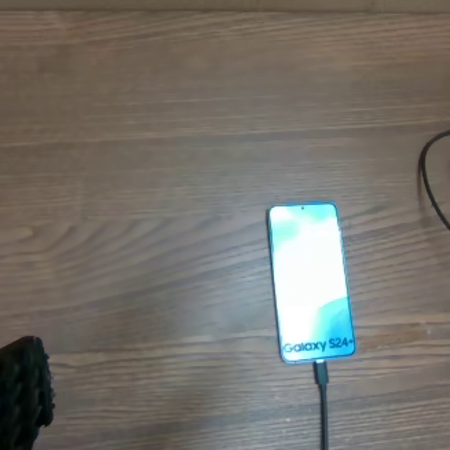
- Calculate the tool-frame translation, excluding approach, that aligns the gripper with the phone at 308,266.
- right: 44 mm, down: 188 mm
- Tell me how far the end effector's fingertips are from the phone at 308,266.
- 368 mm
